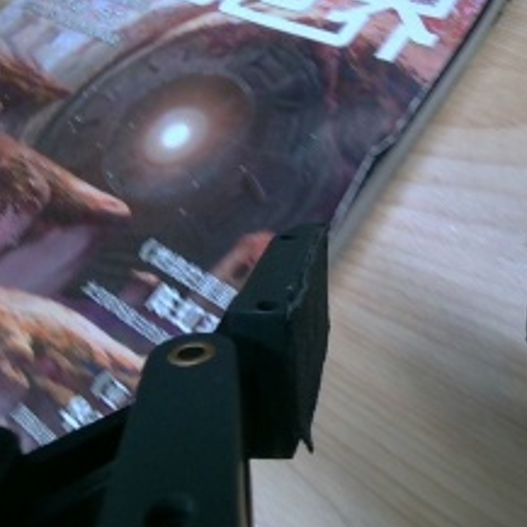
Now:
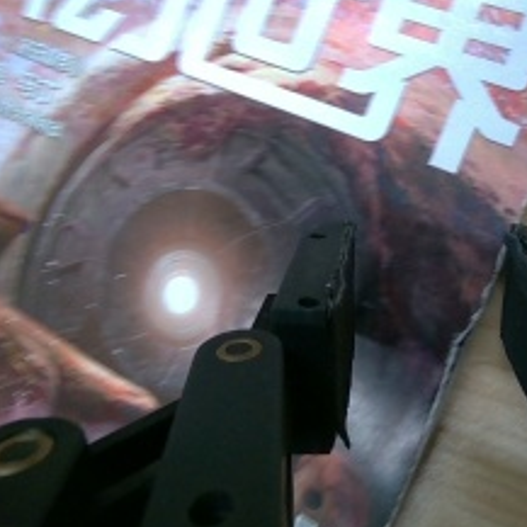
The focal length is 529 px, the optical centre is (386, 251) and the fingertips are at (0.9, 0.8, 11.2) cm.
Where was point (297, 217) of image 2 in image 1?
[278, 88]
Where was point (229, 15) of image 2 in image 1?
out of view
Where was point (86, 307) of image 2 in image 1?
[95, 145]
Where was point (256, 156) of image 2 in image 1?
[258, 55]
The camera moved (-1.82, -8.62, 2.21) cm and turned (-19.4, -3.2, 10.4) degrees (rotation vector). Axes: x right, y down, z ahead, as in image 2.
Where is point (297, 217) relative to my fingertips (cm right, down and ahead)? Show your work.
Match in image 1: (278, 88)
Lens distortion: small
Without the rotation = (278, 88) rotated by (19.4, 3.2, -10.4) degrees = (242, -110)
Parallax in y = -110 - 217 = -327 px
Pixels from centre = -110 - 251 = -361 px
Depth = (focal length · move down - pixels from centre · move ahead) / parallax = (529 · (-8.62) - (-361) · 2.21) / (-327) = (-4559.98 - (-797.81)) / (-327) = -3762.17 / (-327) = 11.5 cm
Right of the camera = (x - centre x) · depth / focal length = (297 - 386) · 11.5 / 529 = -1.9 cm
Down from the camera = (y - centre y) · depth / focal length = (217 - 251) · 11.5 / 529 = -0.7 cm
From the fingertips = (right, down, depth) - fingertips = (-1.9, -0.7, 11.5) - (0.9, 0.8, 11.2) = (-2.8, -1.5, 0.3) cm
Would the fingertips close on that exact spot? maybe
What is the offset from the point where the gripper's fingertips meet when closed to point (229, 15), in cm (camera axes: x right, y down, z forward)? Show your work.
Match in image 1: out of view, so can't triangulate
Depth by eye ≈ 13.0 cm
Right of the camera = (x - centre x) · depth / focal length = (229 - 386) · 13.0 / 529 = -3.9 cm
Down from the camera = (y - centre y) · depth / focal length = (15 - 251) · 13.0 / 529 = -5.8 cm
From the fingertips = (right, down, depth) - fingertips = (-3.9, -5.8, 13.0) - (0.9, 0.8, 11.2) = (-4.8, -6.6, 1.8) cm
Would the fingertips close on that exact spot? no
